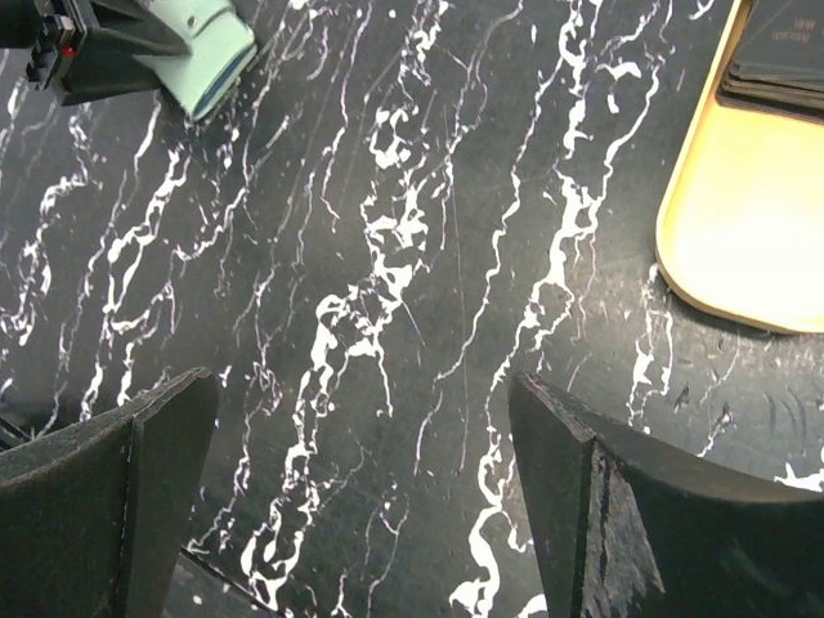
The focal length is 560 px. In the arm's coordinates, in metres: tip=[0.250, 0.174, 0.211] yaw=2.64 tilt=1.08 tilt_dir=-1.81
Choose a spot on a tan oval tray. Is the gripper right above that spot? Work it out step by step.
Tan oval tray: pixel (795, 219)
Going straight down, the gripper lands at: (516, 388)
Offset right in the picture ≈ 0.144 m
Offset up in the picture ≈ 0.081 m
Picture right, in the arm's axes = (cos(yaw), sin(yaw)) = (cos(2.64), sin(2.64)) = (-0.877, 0.481)
Picture up, in the arm's axes = (-sin(yaw), cos(yaw)) = (-0.481, -0.877)
Move = offset right × picture right + offset up × picture up = 0.144 × (-0.877, 0.481) + 0.081 × (-0.481, -0.877) = (-0.165, -0.002) m
Goal = tip + move = (0.250, 0.174) + (-0.165, -0.002) = (0.085, 0.172) m
Distance to move = √((-0.165)² + (-0.002)²) = 0.165 m
Lined up (within 0.02 m)? 0.165 ≥ 0.02, so no
